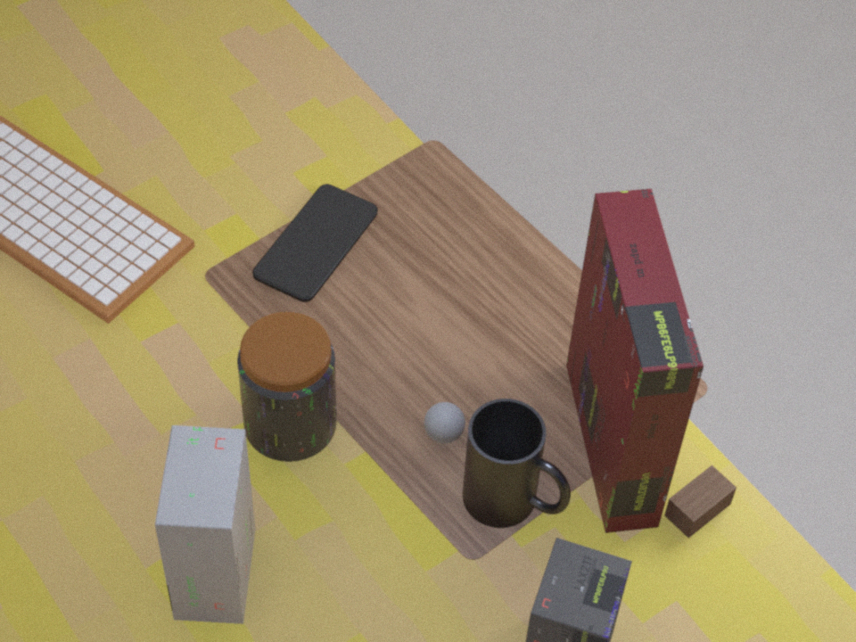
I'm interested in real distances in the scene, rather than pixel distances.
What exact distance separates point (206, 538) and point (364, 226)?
0.497 metres

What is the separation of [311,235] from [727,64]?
1268 mm

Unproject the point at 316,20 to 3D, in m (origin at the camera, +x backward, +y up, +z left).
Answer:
(-2.835, 0.512, 0.191)

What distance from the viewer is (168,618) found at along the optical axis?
149.2 centimetres

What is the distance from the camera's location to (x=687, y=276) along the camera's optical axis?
2523mm

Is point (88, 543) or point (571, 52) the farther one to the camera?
point (571, 52)

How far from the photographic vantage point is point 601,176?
2639mm

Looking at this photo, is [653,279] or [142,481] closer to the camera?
[653,279]

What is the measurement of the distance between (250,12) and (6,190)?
0.383 m

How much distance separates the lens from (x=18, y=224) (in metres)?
1.740

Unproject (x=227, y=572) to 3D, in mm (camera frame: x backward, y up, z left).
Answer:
(-1415, -214, 170)

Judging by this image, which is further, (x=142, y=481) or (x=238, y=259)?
(x=238, y=259)

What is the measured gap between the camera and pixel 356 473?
5.214 feet

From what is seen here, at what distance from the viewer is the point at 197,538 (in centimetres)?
137.0

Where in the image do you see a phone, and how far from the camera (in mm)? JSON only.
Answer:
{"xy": [315, 242], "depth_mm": 1747}

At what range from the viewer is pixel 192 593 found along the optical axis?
144.8 centimetres

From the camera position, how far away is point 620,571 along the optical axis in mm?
1386
